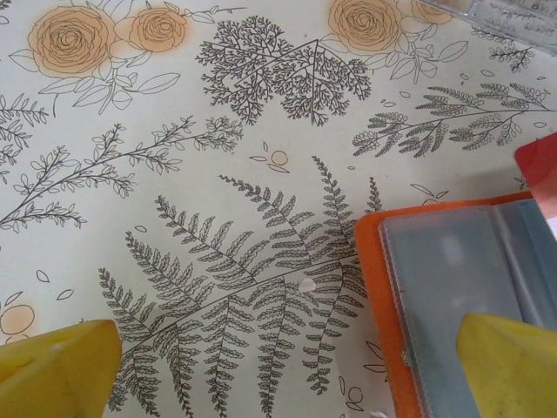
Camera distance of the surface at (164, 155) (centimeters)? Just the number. 15.3
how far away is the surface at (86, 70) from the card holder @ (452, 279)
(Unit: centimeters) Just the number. 18.7
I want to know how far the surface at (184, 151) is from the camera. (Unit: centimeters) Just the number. 15.4
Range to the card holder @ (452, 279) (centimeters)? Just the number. 13.0
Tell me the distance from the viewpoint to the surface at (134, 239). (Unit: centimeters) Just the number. 14.4
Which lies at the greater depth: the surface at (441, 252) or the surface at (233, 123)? surface at (233, 123)
